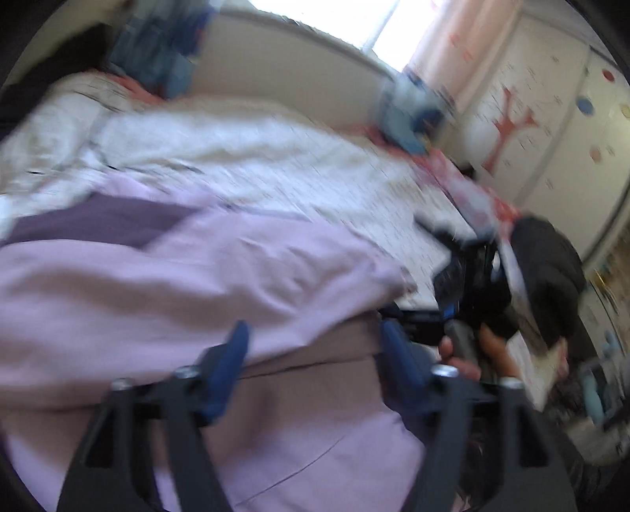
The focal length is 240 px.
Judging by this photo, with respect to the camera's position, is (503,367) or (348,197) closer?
(503,367)

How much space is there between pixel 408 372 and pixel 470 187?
105.0 centimetres

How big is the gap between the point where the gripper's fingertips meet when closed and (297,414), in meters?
0.10

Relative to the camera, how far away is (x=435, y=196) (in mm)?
883

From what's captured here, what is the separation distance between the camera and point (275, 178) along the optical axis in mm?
536

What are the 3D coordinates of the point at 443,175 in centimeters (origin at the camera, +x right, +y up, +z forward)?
(56.2, 39.2, 91.3)

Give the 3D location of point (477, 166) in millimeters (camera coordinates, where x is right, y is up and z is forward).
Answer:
(1089, 665, 1278)

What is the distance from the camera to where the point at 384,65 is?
0.88 metres

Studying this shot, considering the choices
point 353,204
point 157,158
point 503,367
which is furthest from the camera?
point 353,204

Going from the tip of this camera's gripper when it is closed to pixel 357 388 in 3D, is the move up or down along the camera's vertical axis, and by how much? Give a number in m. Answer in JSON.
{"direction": "down", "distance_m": 0.084}

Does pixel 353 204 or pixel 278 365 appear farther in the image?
pixel 353 204

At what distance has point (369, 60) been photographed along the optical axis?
819mm

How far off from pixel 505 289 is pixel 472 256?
0.156ft

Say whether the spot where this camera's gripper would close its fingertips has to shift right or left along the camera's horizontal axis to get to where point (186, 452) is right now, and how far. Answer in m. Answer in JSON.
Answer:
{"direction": "left", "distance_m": 0.031}

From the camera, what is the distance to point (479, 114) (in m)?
1.14

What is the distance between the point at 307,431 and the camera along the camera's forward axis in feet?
0.55

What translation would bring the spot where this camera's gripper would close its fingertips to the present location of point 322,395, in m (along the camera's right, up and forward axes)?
(0.006, -0.082, 0.065)

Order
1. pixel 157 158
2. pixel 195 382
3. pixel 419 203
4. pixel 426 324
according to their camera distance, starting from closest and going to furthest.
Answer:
1. pixel 195 382
2. pixel 426 324
3. pixel 157 158
4. pixel 419 203

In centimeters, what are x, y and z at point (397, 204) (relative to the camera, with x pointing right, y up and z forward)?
(25.4, 18.6, 71.1)

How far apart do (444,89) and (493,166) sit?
0.61m

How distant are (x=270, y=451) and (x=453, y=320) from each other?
0.670 feet

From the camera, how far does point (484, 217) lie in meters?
0.78

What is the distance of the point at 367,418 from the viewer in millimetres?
191

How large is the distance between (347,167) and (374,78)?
0.65 meters

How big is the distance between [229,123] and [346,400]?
2.424ft

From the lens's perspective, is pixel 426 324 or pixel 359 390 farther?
pixel 426 324

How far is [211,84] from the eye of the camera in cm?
65.6
